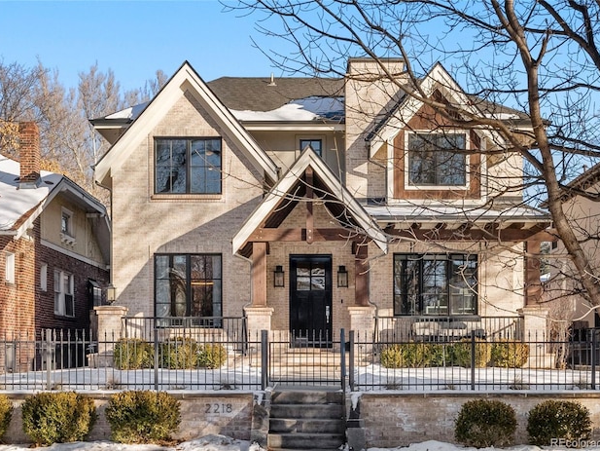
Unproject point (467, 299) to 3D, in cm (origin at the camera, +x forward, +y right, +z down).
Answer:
(2156, 477, 211)

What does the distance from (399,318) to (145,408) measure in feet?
28.7

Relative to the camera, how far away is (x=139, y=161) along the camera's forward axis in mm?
21781

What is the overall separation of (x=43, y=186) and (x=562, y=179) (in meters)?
18.4

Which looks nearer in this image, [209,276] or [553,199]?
[553,199]

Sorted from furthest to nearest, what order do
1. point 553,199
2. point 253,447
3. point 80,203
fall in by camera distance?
1. point 80,203
2. point 253,447
3. point 553,199

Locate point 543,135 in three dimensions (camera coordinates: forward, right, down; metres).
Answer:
(7.36, 2.37, -0.87)

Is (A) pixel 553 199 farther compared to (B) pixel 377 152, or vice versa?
(B) pixel 377 152

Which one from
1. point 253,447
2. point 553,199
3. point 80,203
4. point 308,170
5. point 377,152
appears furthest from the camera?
point 80,203

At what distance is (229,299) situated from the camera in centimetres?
2127

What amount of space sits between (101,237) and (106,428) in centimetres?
1577

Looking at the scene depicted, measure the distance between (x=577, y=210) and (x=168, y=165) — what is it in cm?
1532

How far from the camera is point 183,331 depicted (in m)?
19.7

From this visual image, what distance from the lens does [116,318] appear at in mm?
20063

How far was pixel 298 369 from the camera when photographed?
1844cm

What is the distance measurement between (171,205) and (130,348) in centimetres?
477

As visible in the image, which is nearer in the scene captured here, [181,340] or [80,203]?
[181,340]

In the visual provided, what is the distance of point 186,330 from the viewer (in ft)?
68.2

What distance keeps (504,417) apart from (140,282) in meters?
11.5

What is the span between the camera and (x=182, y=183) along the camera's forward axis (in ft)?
71.7

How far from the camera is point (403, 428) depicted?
46.7ft

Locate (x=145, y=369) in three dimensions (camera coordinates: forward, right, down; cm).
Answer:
(1843, -376, 350)

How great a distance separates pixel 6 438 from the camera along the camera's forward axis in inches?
569
